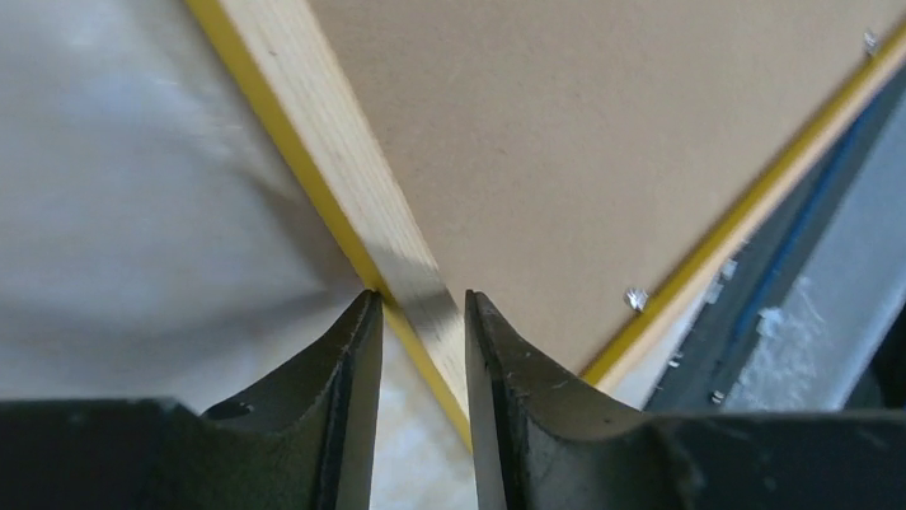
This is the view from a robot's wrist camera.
Give the straight-line distance between the brown backing board located at 588,71 and the tool tip.
A) 15.3cm
B) 9.3cm
C) 25.2cm
D) 41.4cm
B) 9.3cm
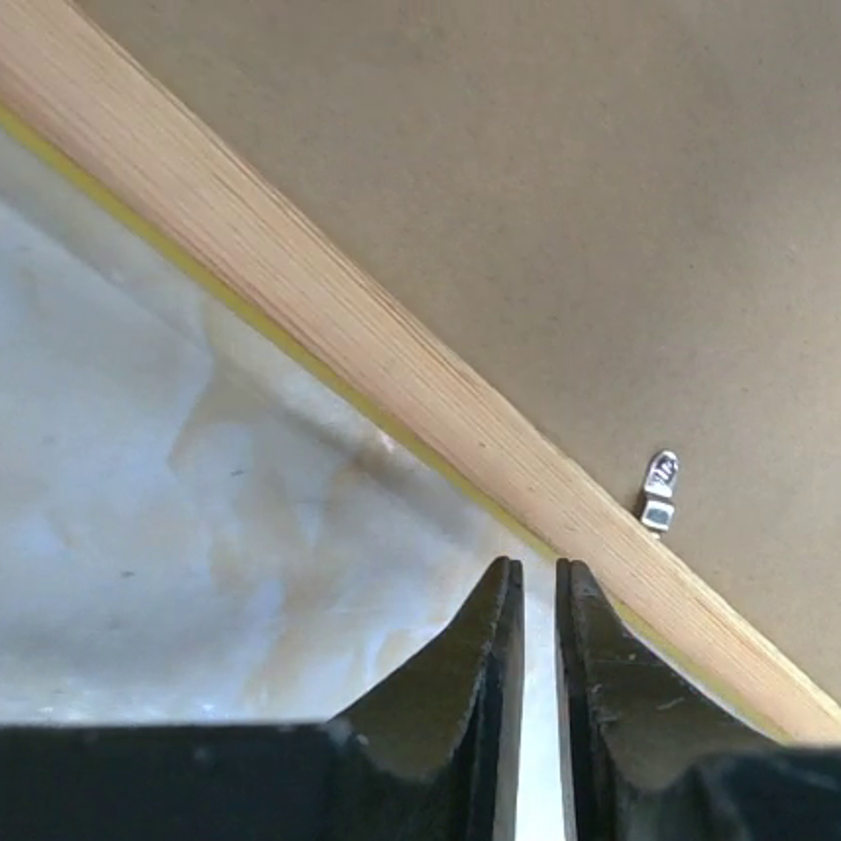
Give the straight-line distance between the brown backing board located at 753,221 and the tool tip.
A) 4.2cm
B) 8.8cm
B) 8.8cm
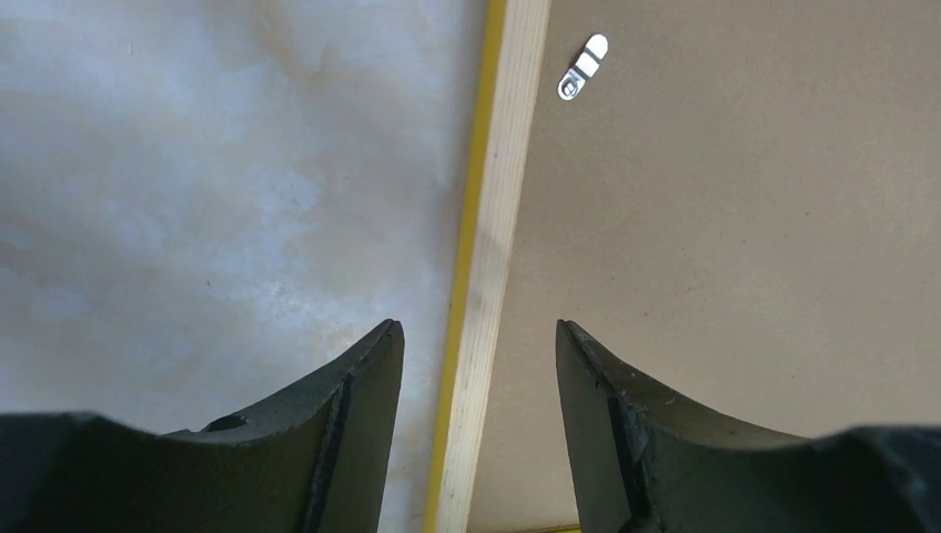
Give the straight-line distance between the brown backing board located at 730,217 and the tool tip.
A) 13.2cm
B) 7.1cm
C) 2.1cm
D) 3.9cm
A) 13.2cm
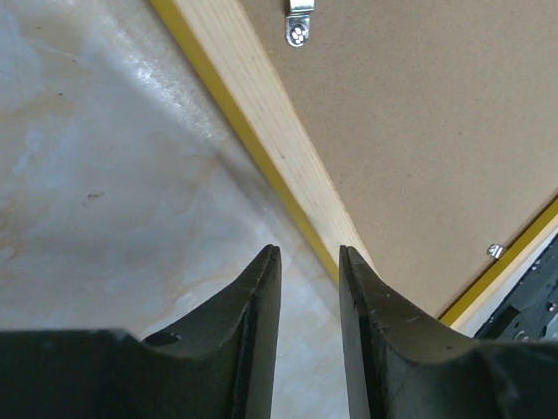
Give the straight-line distance between the metal clip located at 301,2 and the tool tip.
A) 5.4cm
B) 8.1cm
B) 8.1cm
